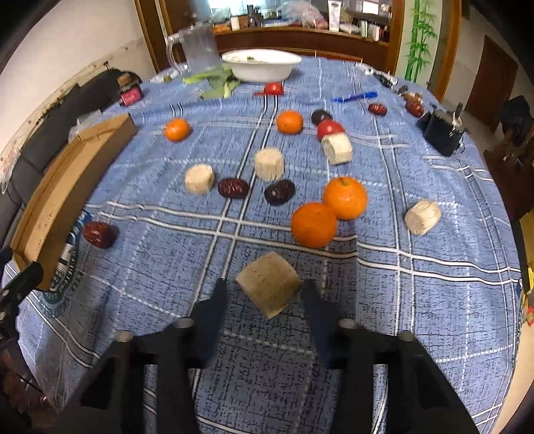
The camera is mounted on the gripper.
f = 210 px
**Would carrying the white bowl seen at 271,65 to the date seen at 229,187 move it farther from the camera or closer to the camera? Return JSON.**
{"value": "closer"}

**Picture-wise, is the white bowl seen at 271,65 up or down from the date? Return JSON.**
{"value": "up"}

